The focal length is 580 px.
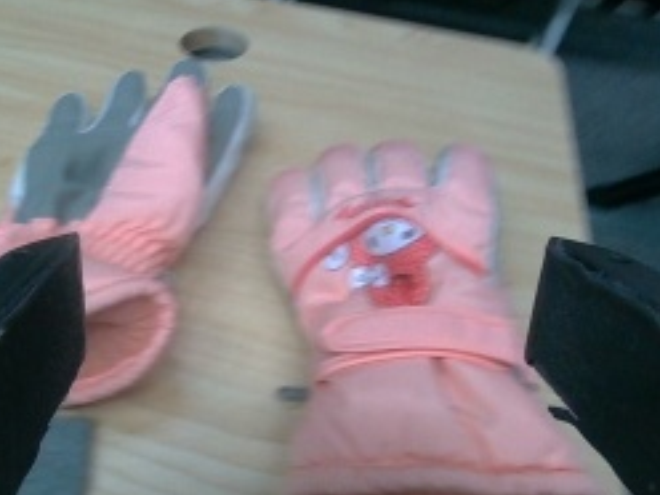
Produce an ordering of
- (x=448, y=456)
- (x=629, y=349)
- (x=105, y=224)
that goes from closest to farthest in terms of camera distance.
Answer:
(x=629, y=349), (x=448, y=456), (x=105, y=224)

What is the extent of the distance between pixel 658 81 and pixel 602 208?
0.642m

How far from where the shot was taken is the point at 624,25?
6.275ft

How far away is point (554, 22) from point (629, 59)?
35.0 centimetres

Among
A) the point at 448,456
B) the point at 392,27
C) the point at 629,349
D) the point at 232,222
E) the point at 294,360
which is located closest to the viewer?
the point at 629,349

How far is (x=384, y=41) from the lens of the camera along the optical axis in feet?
1.474

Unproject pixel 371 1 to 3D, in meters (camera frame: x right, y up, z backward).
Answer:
(0.122, 0.761, -1.809)

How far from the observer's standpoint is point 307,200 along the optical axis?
27.5cm

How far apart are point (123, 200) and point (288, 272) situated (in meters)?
0.078

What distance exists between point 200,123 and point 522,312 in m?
0.177

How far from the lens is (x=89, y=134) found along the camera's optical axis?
0.281 metres

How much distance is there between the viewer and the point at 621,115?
61.07 inches

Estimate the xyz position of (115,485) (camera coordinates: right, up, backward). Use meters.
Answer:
(-0.078, -0.087, -0.203)

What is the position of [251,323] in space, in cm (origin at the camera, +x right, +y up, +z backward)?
(-3.6, -3.4, -25.9)

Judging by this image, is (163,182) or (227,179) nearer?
(163,182)

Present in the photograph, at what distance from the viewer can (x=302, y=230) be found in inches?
10.22

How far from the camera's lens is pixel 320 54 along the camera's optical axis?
0.423 meters

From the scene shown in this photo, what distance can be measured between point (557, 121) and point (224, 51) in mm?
232

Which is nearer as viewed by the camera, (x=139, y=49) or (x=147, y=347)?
(x=147, y=347)

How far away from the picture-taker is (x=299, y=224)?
26.3cm

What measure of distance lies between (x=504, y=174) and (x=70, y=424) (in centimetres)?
27.4

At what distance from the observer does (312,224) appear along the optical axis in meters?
0.260

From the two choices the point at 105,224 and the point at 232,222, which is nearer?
the point at 105,224
